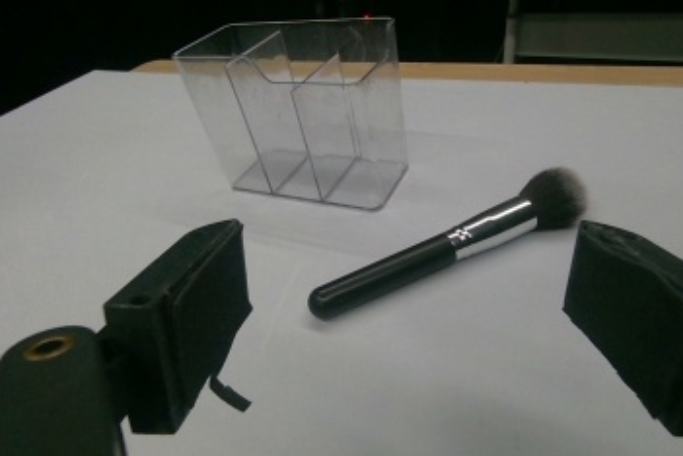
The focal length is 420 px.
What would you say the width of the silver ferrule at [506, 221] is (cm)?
1.9 cm
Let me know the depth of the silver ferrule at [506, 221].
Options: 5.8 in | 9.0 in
9.0 in
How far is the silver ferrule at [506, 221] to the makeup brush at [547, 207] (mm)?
24 mm
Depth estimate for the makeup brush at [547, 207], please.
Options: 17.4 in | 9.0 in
9.0 in
